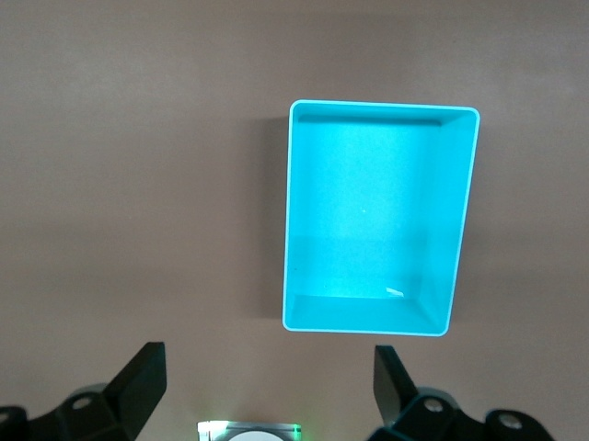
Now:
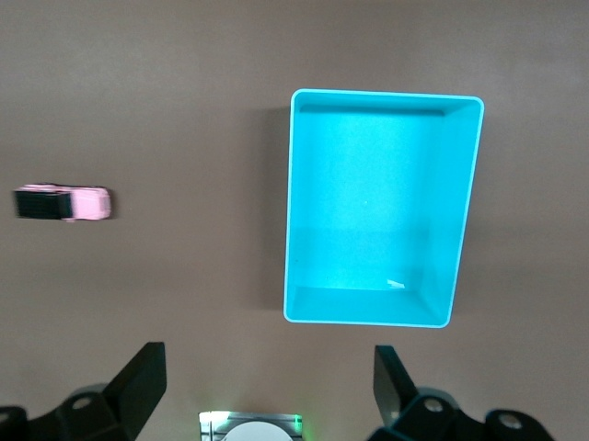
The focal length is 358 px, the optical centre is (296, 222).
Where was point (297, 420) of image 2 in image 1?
[296, 430]
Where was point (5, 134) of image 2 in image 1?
[7, 144]
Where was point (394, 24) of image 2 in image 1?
[391, 36]
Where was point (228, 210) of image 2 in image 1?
[227, 219]
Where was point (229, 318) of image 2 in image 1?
[228, 327]
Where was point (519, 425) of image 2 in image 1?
on the gripper
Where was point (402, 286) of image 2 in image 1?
[401, 294]
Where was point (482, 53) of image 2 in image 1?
[478, 64]
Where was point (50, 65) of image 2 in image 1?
[51, 76]
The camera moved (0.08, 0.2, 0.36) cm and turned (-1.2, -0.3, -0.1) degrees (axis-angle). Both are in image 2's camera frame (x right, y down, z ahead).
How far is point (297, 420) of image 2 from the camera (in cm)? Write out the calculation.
Same point in image 1: (296, 430)
Lens distortion: small
Without the rotation = (296, 430) rotated by (1.2, 0.3, 0.1) degrees = (298, 420)
Disparity in x = 298 - 297 = 1 px, too small to triangulate
Depth: about 68.3 cm
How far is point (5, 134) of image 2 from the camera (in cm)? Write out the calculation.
Same point in image 1: (7, 144)
Lens distortion: small
Without the rotation = (7, 144) rotated by (1.2, 0.3, 0.1) degrees = (9, 136)
Disparity in x = 9 - 5 = 4 px, too small to triangulate
Depth: about 56.7 cm
